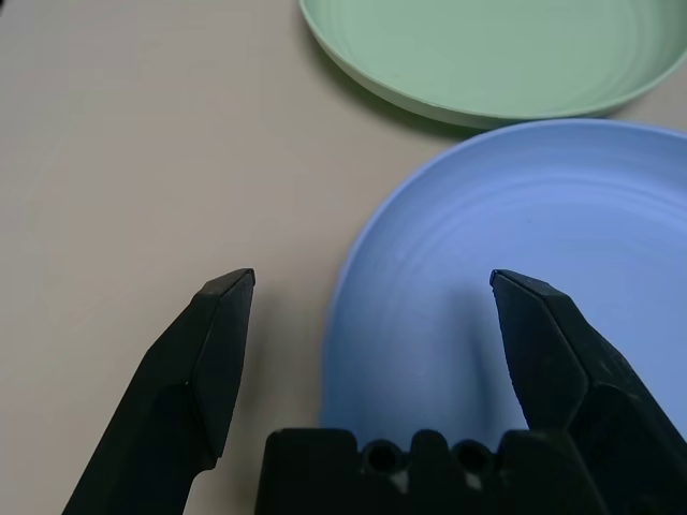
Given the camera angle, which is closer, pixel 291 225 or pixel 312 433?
pixel 312 433

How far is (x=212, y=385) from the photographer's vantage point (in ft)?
0.28

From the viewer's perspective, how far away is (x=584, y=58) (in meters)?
0.20

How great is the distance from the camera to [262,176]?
187mm

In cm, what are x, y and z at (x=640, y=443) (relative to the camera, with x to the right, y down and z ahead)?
(4.8, 3.0, 6.8)

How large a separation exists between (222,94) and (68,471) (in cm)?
17.1

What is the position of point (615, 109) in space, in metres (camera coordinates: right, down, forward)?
(0.127, -0.069, 0.197)

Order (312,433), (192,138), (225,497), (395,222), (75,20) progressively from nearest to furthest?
(312,433) → (225,497) → (395,222) → (192,138) → (75,20)

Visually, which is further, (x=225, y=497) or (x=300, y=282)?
(x=300, y=282)

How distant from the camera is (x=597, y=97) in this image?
19.0 centimetres

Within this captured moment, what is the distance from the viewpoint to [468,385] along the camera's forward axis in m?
0.14

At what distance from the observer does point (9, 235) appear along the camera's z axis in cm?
17.8

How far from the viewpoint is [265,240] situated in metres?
0.17

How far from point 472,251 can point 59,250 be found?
169 mm

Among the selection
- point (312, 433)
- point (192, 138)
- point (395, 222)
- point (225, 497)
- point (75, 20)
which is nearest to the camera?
point (312, 433)

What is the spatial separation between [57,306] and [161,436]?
12.1 cm

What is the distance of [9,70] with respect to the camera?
22.4 centimetres

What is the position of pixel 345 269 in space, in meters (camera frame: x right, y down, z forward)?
(0.000, 0.004, 0.145)

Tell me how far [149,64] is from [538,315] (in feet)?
0.74

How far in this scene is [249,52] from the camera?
0.730ft

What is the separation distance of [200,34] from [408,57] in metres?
0.12

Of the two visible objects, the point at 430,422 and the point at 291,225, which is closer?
the point at 430,422
